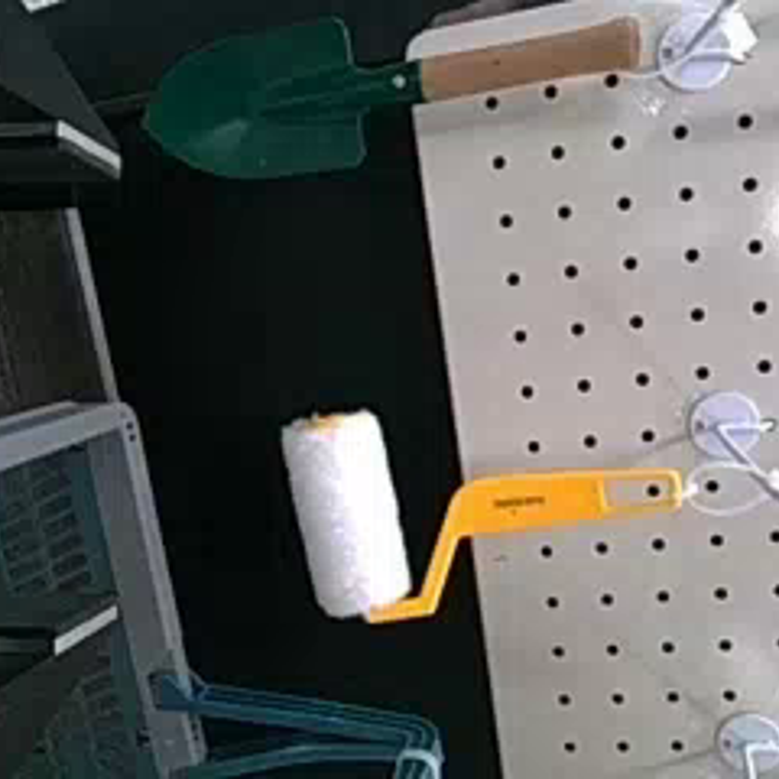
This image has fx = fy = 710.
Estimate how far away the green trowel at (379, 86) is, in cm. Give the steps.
Real size ≈ 20.6 cm
Edges: (148, 125), (641, 43)
Size in the image = √((641 − 148)² + (125 − 43)²) = 500 px
Depth = focal length × real size / size in the image = 710 × 20.6 / 500 = 29.3 cm
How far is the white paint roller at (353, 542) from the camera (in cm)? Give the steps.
Real size ≈ 8.0 cm
Edges: (326, 417), (369, 611)
Size in the image = √((369 − 326)² + (611 − 417)²) = 199 px
Depth = focal length × real size / size in the image = 710 × 8.0 / 199 = 28.5 cm
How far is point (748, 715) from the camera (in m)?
0.345
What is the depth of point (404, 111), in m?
0.408
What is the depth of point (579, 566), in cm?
35.6
